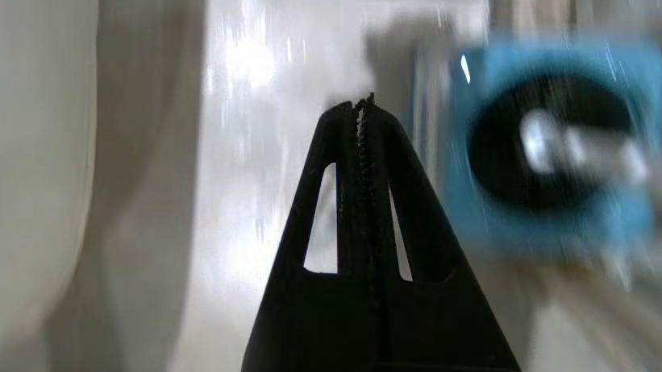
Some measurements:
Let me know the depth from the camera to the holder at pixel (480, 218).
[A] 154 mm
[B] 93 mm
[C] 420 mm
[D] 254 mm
[D] 254 mm
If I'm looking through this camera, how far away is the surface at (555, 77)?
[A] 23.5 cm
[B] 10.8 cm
[A] 23.5 cm
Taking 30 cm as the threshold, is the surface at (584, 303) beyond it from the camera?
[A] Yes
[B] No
[A] Yes
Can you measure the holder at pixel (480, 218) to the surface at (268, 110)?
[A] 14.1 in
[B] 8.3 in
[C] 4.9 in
[B] 8.3 in
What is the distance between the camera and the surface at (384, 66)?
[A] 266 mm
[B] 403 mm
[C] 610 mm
[B] 403 mm
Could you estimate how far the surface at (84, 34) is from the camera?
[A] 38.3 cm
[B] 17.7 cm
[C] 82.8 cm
[A] 38.3 cm
